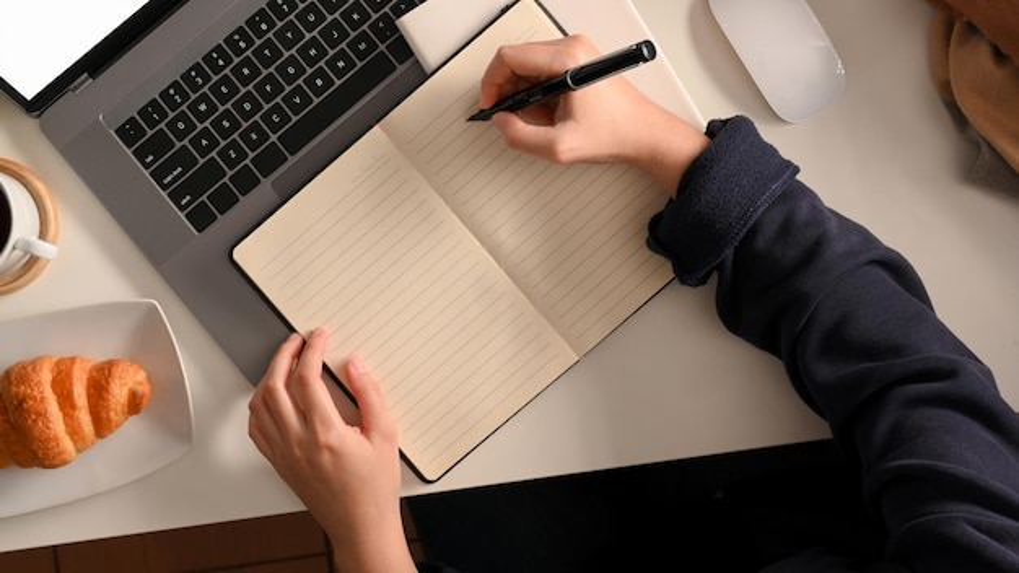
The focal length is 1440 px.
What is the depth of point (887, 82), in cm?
102.8
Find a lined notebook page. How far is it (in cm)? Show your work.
Position in the image: (404, 300)
Endpoints: (303, 189), (511, 414)
Apparent size = sqrt((511 - 303)**2 + (414 - 189)**2) = 306 px
True size ~ 21.1 cm
Distance from the camera = focal length * true size / apparent size = 1440 * 21.1 / 306 = 99.3 cm
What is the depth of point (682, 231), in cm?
96.5
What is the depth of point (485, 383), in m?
0.99
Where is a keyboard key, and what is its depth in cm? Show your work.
Position in the image: (336, 103)
Endpoints: (284, 147), (388, 59)
Apparent size = sqrt((388 - 284)**2 + (147 - 59)**2) = 136 px
True size ~ 9.5 cm
Distance from the camera = focal length * true size / apparent size = 1440 * 9.5 / 136 = 100.6 cm
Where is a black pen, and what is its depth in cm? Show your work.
Position in the image: (573, 78)
Endpoints: (467, 119), (653, 48)
Apparent size = sqrt((653 - 467)**2 + (119 - 48)**2) = 199 px
True size ~ 12.4 cm
Distance from the camera = focal length * true size / apparent size = 1440 * 12.4 / 199 = 89.7 cm
